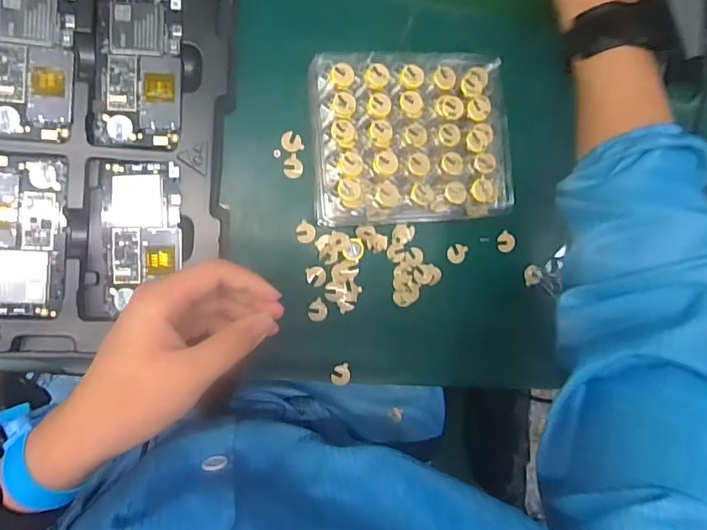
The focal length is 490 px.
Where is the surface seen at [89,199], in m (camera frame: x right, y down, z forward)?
(-0.214, -0.053, 0.369)

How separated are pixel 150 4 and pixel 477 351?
0.45m

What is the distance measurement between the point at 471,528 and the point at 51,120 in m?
0.41

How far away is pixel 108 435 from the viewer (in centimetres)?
27.2

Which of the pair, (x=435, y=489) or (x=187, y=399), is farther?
(x=435, y=489)

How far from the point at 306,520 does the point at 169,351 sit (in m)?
0.14

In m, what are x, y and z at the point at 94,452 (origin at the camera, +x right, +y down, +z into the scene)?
(-0.151, 0.109, 0.270)

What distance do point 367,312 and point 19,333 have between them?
34.7cm

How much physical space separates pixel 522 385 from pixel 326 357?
8.19 inches

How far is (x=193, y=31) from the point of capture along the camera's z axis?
37.7cm

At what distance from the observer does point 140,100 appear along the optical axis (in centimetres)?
36.9

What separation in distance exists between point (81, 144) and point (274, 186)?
0.16 meters

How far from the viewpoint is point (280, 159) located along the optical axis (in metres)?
0.42

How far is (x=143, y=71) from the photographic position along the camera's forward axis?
0.37m

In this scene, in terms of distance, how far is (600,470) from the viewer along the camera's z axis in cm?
35.4

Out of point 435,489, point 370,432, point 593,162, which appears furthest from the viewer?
point 370,432

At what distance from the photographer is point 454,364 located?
1.802 ft

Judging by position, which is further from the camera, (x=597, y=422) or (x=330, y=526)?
(x=597, y=422)

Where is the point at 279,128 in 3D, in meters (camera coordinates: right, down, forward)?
(-0.067, -0.121, 0.421)

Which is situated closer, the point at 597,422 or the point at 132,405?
the point at 132,405

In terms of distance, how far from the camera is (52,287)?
1.190 feet

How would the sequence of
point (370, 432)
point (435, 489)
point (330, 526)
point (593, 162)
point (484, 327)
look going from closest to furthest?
1. point (330, 526)
2. point (435, 489)
3. point (593, 162)
4. point (484, 327)
5. point (370, 432)

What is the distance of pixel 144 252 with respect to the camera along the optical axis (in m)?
0.38
